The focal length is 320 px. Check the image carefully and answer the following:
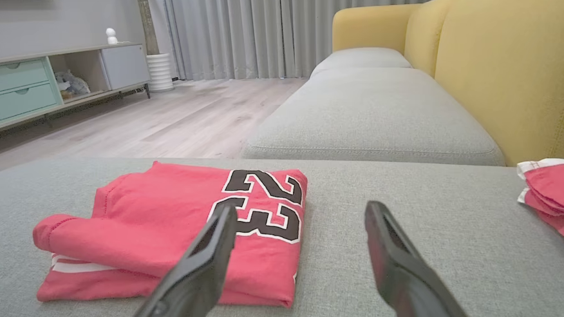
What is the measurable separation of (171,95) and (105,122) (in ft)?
3.044

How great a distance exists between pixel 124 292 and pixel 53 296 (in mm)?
60

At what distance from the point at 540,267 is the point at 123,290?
0.327m

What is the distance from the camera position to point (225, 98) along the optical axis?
112.87 inches

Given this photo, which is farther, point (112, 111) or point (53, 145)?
point (112, 111)

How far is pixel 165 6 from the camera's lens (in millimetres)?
3851

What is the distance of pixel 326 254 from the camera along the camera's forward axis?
0.263 metres

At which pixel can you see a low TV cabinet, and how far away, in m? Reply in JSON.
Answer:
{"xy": [7, 91], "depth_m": 1.880}

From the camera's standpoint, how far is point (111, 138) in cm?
199.0

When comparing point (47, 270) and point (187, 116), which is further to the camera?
point (187, 116)

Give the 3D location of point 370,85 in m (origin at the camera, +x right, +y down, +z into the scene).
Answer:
(0.284, -0.233, 1.029)

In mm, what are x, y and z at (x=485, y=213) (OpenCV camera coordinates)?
(207, 55, 307)

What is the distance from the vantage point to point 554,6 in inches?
20.76

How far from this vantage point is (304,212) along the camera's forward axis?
11.81 inches

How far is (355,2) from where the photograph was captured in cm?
334.3

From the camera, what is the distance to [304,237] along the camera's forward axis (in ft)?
0.937

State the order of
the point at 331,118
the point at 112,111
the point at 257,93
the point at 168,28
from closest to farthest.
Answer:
the point at 331,118 → the point at 112,111 → the point at 257,93 → the point at 168,28

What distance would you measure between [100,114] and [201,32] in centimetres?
174.5
